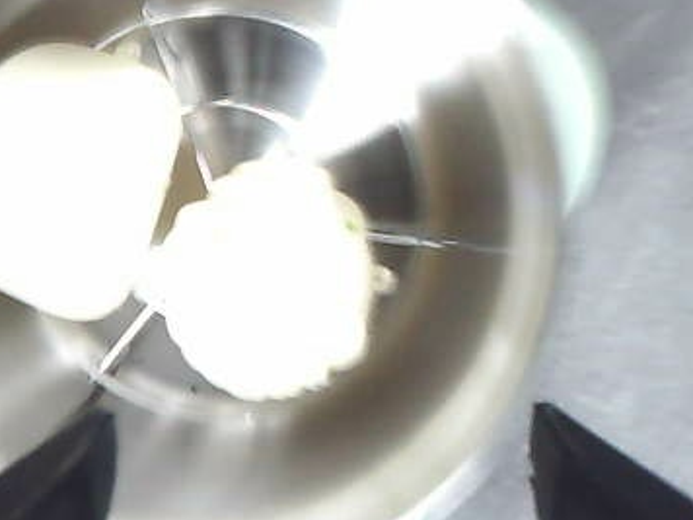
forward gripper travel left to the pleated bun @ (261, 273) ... 8.1 cm.
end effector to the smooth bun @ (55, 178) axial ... 7.4 cm.
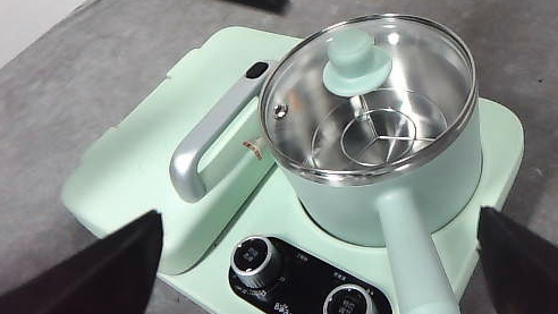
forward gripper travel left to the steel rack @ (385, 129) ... 24.2 cm.
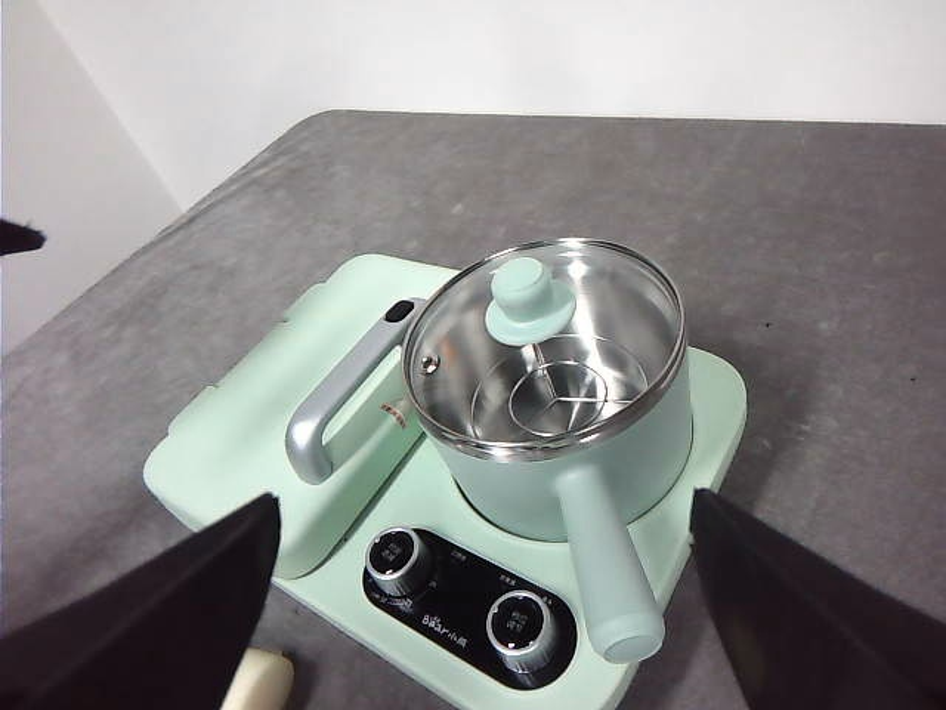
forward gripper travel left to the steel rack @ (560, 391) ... 24.3 cm.
